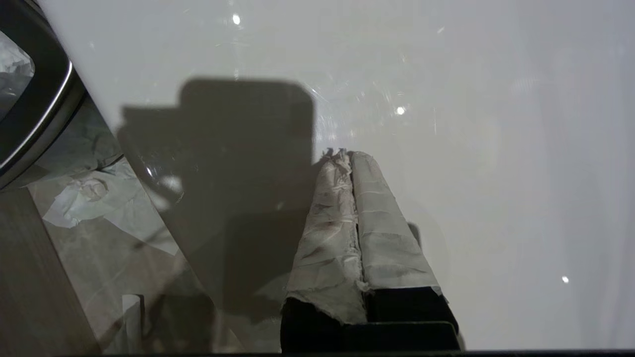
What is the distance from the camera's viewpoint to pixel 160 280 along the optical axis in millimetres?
601

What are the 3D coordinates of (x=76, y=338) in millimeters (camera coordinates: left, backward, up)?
(400, -528, -254)

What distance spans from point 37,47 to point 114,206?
35.4 centimetres

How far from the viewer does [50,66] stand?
25.2cm

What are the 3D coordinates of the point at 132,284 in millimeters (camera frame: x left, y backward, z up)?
(342, -590, -184)

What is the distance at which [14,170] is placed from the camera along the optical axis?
275 millimetres

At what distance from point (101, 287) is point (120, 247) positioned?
3.34 inches

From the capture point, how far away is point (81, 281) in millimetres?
573

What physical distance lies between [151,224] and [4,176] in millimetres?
317

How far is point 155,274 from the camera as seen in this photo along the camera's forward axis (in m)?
0.597

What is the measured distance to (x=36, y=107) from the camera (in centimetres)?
25.2

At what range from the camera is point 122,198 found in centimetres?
54.8

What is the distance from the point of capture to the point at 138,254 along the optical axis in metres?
0.585

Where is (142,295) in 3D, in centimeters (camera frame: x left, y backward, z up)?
(32.6, -59.4, -20.4)

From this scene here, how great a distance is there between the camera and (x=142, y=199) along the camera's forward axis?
0.559m
